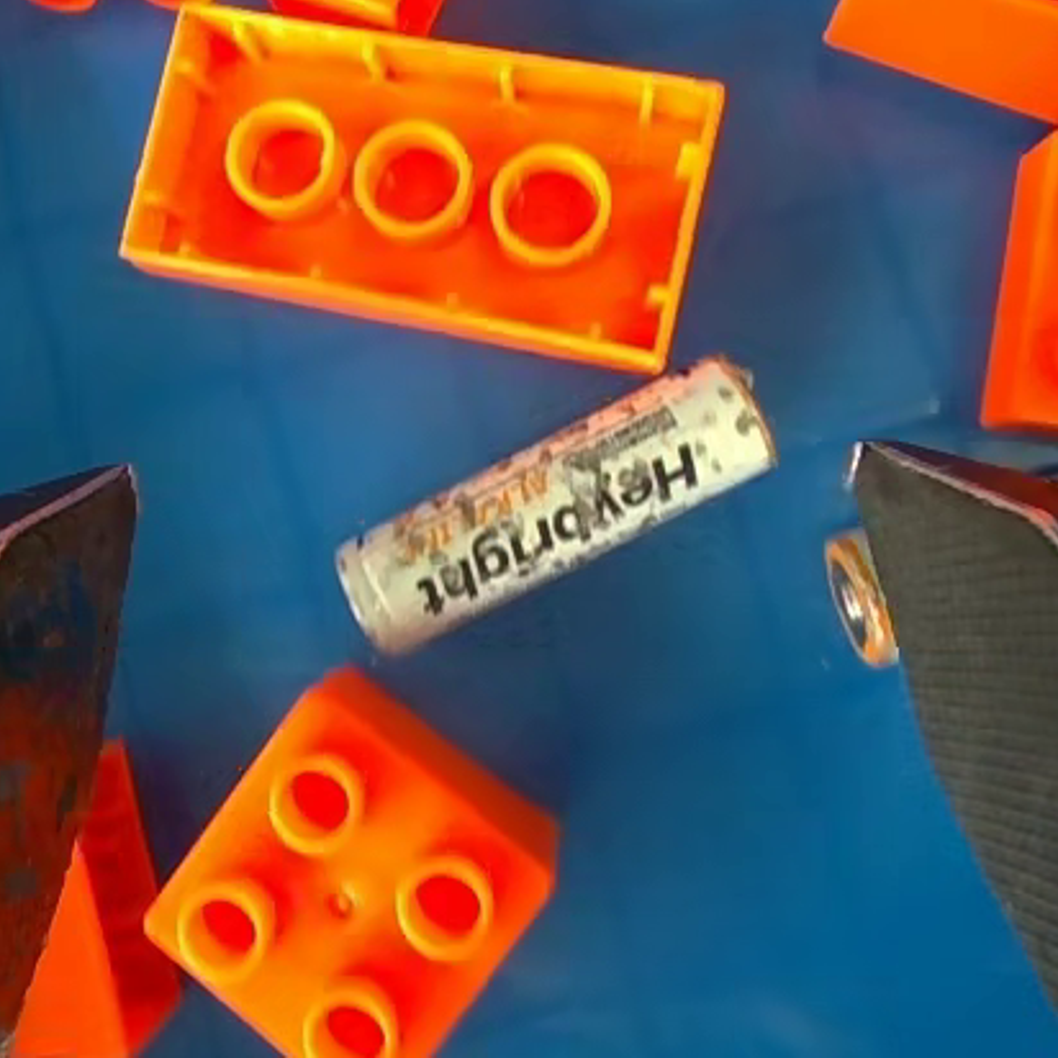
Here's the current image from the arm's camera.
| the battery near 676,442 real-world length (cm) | 4.6 |
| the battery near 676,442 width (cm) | 1.3 |
